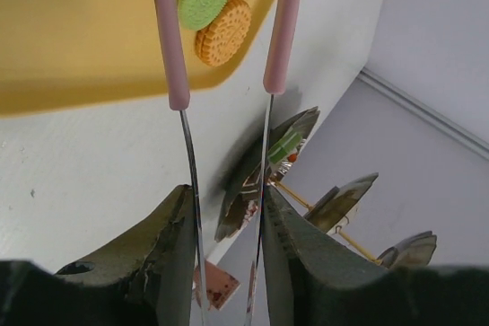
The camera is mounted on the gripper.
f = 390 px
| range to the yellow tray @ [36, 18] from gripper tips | 10.2 cm. |
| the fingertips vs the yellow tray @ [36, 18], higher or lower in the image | Lower. |
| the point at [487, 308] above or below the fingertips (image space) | Below. |
